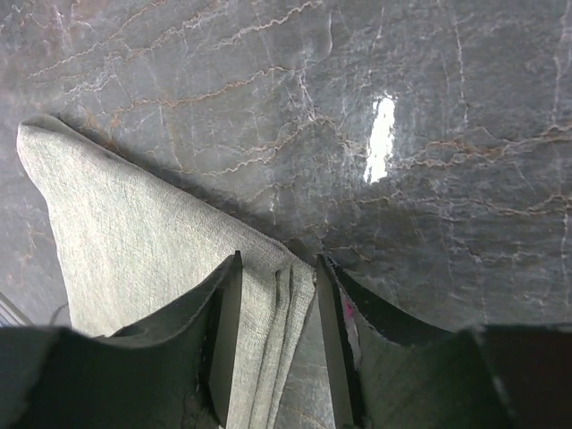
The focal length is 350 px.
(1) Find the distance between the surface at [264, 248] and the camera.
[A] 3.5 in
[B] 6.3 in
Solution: [B] 6.3 in
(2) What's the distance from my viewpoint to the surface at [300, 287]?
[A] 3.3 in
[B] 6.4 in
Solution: [B] 6.4 in
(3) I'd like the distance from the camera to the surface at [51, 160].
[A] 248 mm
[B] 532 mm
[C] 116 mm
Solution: [A] 248 mm
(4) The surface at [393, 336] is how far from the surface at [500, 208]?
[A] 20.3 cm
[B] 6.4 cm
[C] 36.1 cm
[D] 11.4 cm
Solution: [B] 6.4 cm
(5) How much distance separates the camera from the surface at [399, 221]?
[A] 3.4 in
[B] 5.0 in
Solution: [B] 5.0 in
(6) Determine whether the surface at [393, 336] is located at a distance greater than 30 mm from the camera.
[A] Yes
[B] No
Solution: [A] Yes
